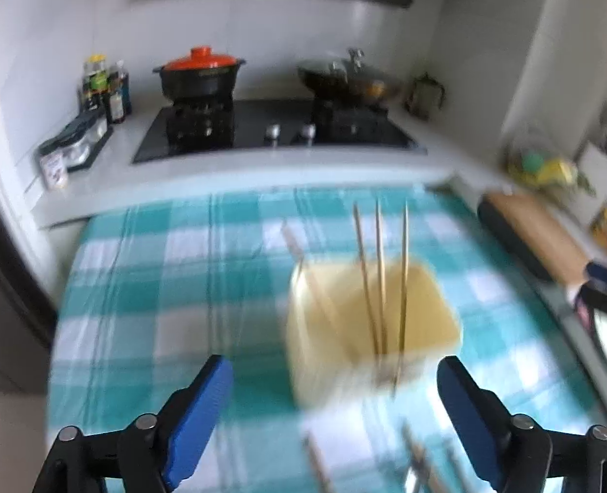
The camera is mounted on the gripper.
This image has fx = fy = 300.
Give an estimate of the distance between the spot at pixel 467,37 and the spot at pixel 289,418. Measure in centimeters.
123.4
Give an estimate of the distance between the spot at pixel 310,451 and the spot at pixel 111,165. Measure in centimeters.
69.7
Give an estimate of the distance between the spot at pixel 462,187 and the spot at pixel 301,96. Measure in centimeters.
68.1
Compute the depth of the spot at pixel 462,187 in camera coordinates. Measure in centimeters.
69.6
